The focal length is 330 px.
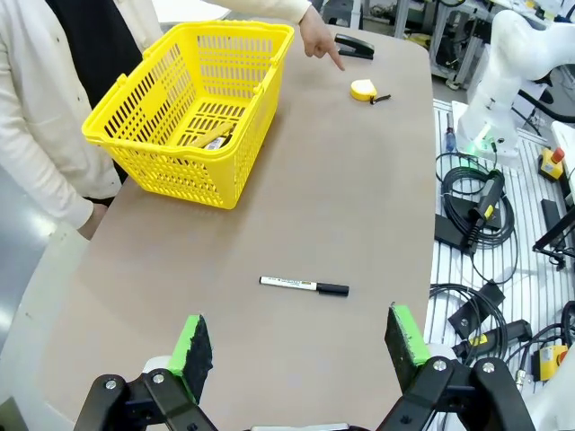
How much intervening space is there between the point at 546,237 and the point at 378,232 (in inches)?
16.07

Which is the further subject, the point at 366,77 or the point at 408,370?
the point at 366,77

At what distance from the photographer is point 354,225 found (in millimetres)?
545

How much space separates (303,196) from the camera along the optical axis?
577 millimetres

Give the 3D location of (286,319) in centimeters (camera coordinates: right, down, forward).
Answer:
(0.0, 15.1, 46.7)

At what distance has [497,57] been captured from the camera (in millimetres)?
636

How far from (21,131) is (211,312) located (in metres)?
0.461

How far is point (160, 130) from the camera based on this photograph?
1.951 ft

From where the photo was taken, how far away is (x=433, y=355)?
0.327ft

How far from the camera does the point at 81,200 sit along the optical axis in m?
0.571

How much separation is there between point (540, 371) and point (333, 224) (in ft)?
1.854

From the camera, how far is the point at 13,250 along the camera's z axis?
4.903 ft

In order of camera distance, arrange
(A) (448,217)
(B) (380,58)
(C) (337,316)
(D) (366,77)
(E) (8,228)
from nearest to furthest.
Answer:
1. (C) (337,316)
2. (A) (448,217)
3. (D) (366,77)
4. (B) (380,58)
5. (E) (8,228)

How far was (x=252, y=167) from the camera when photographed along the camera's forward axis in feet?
2.004

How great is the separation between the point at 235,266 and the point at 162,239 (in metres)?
0.142

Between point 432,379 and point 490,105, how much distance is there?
34.57 inches

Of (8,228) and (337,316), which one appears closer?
(337,316)

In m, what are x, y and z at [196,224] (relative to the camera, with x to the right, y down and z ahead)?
(-0.155, 0.013, 0.548)

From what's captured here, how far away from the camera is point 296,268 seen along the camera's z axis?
1.665ft

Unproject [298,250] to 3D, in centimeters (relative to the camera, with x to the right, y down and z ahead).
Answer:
(2.0, 5.2, 52.4)

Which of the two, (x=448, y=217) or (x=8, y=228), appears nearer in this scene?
(x=448, y=217)

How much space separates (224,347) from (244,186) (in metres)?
0.287

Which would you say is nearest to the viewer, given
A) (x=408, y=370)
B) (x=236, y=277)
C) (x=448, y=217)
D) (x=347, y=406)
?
(x=408, y=370)
